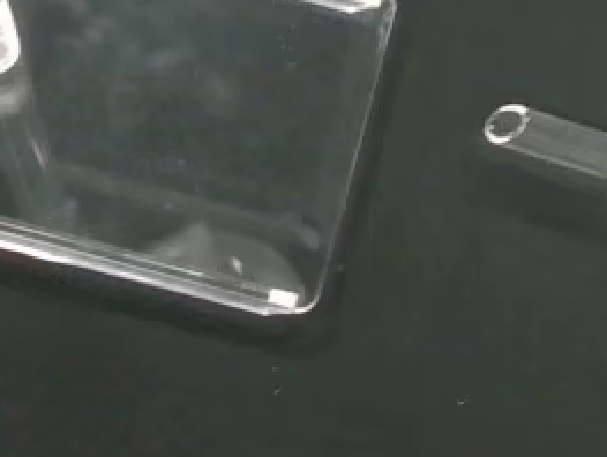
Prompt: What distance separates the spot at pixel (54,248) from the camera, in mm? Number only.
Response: 357

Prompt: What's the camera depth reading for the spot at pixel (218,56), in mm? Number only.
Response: 377

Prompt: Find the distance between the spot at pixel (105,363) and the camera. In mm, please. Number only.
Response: 348

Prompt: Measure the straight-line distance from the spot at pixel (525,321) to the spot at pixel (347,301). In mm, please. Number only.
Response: 46

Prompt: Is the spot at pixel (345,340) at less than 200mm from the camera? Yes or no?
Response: No

